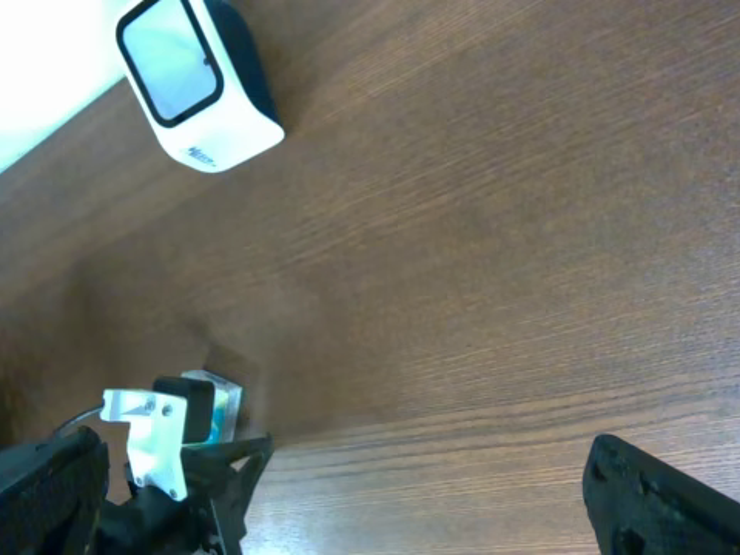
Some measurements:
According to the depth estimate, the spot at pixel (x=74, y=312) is 53.4 centimetres from the camera.
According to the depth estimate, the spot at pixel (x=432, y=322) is 36.7 centimetres from the camera.
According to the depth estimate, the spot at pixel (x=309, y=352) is 41.1 centimetres from the camera.
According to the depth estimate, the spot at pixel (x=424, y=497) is 37.3 centimetres from the camera.
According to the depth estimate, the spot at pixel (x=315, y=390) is 41.0 centimetres from the camera.
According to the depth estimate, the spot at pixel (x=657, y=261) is 30.8 centimetres from the camera.
